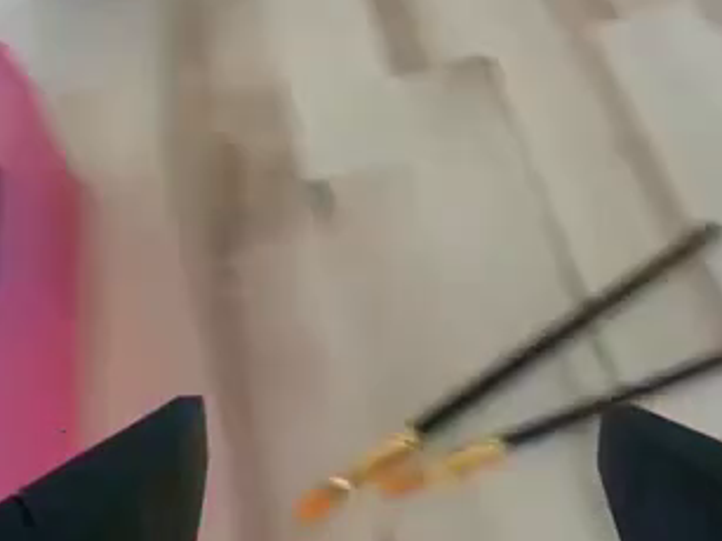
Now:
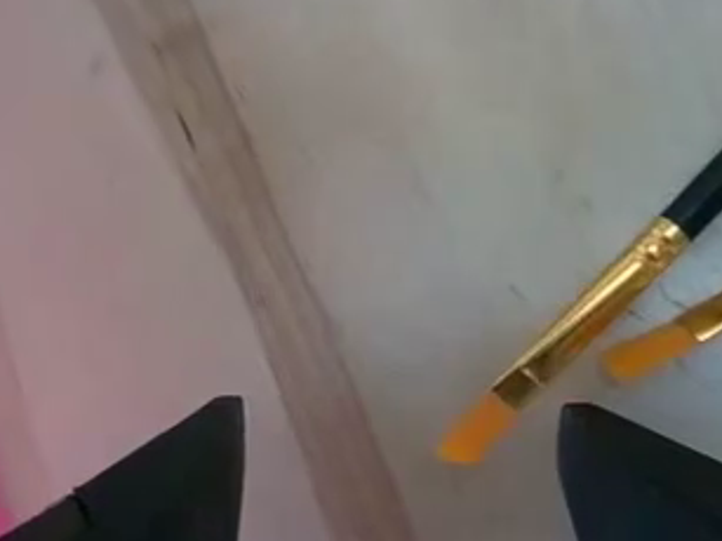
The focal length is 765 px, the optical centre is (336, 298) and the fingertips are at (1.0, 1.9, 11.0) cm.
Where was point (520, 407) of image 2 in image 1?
[342, 499]
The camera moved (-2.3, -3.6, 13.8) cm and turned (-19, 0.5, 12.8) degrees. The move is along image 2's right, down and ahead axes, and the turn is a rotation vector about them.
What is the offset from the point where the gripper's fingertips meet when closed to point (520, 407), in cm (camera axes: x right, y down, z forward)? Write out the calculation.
In image 1: (342, 499)
Lens distortion: small
Without the rotation = (342, 499) rotated by (19, -0.5, -12.8) degrees = (350, 237)
Parallax in x = 350 - 520 = -170 px
Pixels from centre = 350 - 336 = 14 px
Depth = (focal length * move right - pixels from centre * move ahead) / parallax = (765 * (-2.3) - 14 * 13.8) / (-170) = (-1759.5 - 193.2) / (-170) = -1952.7 / (-170) = 11.5 cm
Right of the camera = (x - centre x) * depth / focal length = (520 - 336) * 11.5 / 765 = 2.8 cm
Down from the camera = (y - centre y) * depth / focal length = (407 - 298) * 11.5 / 765 = 1.6 cm
From the fingertips = (right, down, depth) - fingertips = (2.8, 1.6, 11.5) - (1.0, 1.9, 11.0) = (1.8, -0.3, 0.5) cm
Between the fingers? maybe
